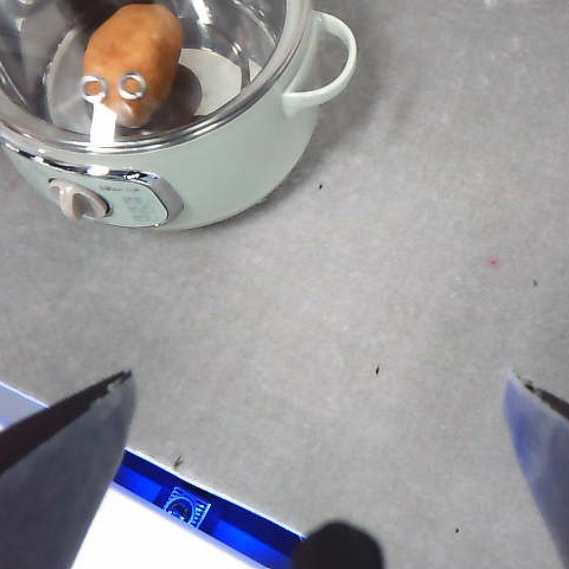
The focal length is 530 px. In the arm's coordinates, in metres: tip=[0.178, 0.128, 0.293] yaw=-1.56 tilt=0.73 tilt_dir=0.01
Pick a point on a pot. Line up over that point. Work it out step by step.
Pot: pixel (232, 125)
Going straight down, the gripper lands at: (322, 450)
Offset right in the image: about -0.061 m
Offset up in the image: about 0.187 m
Image right, in the arm's axes = (cos(yaw), sin(yaw)) = (cos(-1.56), sin(-1.56)) = (0.011, -1.000)
Image up, in the arm's axes = (-sin(yaw), cos(yaw)) = (1.000, 0.011)
Move = offset right * image right + offset up * image up = -0.061 * (0.011, -1.000) + 0.187 * (1.000, 0.011) = (0.186, 0.063) m
New position = tip + move = (0.178, 0.128) + (0.186, 0.063) = (0.364, 0.191) m
Distance to move = sqrt(0.186^2 + 0.063^2) = 0.196 m
Lined up to begin with (within 0.02 m)? 0.196 >= 0.02, so no
